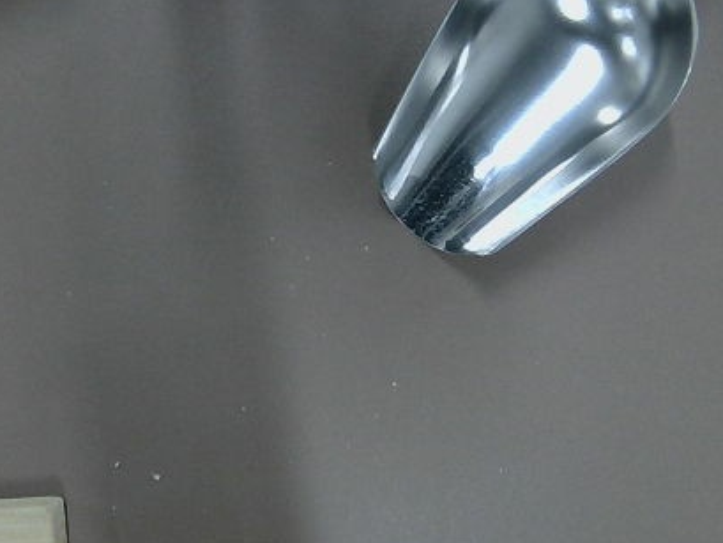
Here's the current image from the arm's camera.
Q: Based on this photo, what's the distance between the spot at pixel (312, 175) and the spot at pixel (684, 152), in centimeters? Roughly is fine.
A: About 17 centimeters, straight-line.
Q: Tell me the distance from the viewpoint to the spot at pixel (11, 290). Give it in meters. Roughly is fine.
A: 0.38 meters, roughly.
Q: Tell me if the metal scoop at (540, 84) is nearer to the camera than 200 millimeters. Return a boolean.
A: false
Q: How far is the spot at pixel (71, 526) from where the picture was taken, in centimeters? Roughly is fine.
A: Close to 38 centimeters.
